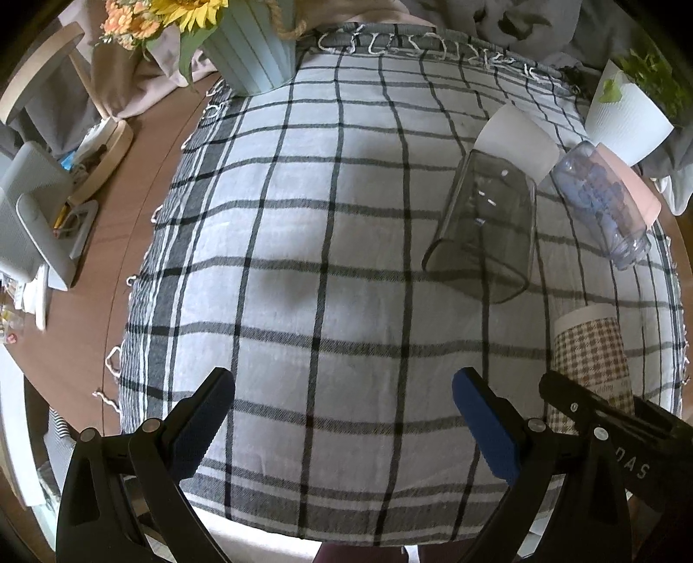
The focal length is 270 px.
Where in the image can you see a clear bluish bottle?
(602, 203)

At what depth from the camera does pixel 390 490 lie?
142 millimetres

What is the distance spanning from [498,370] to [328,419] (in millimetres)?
122

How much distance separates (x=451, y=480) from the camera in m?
0.140

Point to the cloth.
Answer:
(325, 260)

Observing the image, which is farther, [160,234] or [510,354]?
[160,234]

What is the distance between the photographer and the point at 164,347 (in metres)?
0.181

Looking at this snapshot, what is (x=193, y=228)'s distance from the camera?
8.24 inches

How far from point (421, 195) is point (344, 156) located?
0.078 metres

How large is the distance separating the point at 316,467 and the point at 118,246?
30.5 centimetres

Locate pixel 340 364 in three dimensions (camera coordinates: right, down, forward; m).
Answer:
(-0.002, 0.046, 0.170)

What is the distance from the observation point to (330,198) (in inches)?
8.07

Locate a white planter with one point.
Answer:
[627, 116]

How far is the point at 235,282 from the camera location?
0.628 feet

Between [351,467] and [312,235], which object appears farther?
[312,235]

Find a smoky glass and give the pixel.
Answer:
(484, 234)

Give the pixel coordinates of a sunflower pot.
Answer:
[251,51]

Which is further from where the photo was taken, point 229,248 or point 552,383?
point 229,248

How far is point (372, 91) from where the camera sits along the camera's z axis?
24.9 centimetres

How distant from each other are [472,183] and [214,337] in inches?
8.19

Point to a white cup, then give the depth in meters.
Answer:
(518, 142), 0.153 meters

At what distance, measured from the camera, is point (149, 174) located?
0.251 metres

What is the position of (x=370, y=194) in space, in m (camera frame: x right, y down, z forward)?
(0.022, -0.080, 0.204)
